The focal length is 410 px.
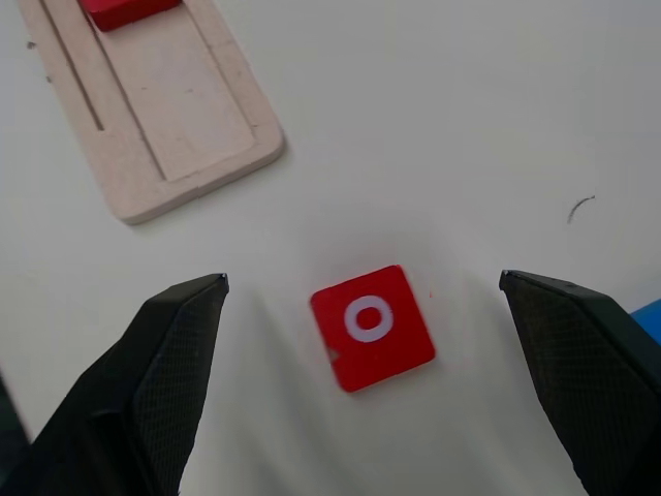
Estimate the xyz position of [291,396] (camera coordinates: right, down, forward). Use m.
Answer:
(-0.010, 0.045, 0.125)

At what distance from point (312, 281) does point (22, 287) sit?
0.10 metres

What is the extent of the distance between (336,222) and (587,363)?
0.09 m

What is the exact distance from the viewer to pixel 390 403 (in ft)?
0.41

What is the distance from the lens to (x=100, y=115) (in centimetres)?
14.2

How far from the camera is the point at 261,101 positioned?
0.15 m

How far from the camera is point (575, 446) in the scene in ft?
0.24

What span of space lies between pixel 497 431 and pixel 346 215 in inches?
3.27

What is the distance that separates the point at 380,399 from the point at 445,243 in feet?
0.18

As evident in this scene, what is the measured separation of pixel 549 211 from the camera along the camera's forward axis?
0.15m

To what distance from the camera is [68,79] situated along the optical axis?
14.2 cm

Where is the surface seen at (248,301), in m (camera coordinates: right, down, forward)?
(-0.025, 0.017, 0.133)

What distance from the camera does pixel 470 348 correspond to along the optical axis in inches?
5.14

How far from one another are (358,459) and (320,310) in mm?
47

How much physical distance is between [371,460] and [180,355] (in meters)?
0.08

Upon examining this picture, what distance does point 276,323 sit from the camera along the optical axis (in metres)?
0.13

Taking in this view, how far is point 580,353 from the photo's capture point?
0.07 m

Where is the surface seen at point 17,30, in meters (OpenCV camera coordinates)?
(-0.115, -0.082, 0.151)
